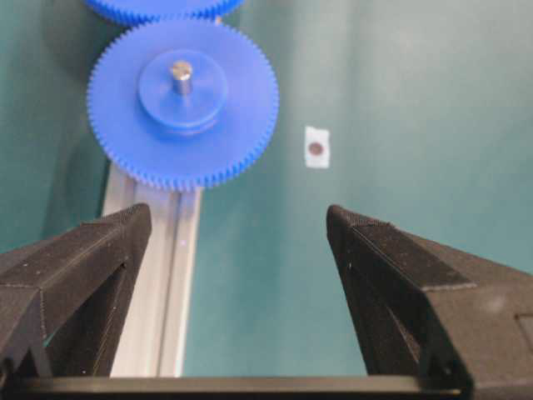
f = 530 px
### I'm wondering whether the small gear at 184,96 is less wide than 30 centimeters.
yes

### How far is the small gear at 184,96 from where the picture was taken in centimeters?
Roughly 32.6 centimeters from the viewpoint.

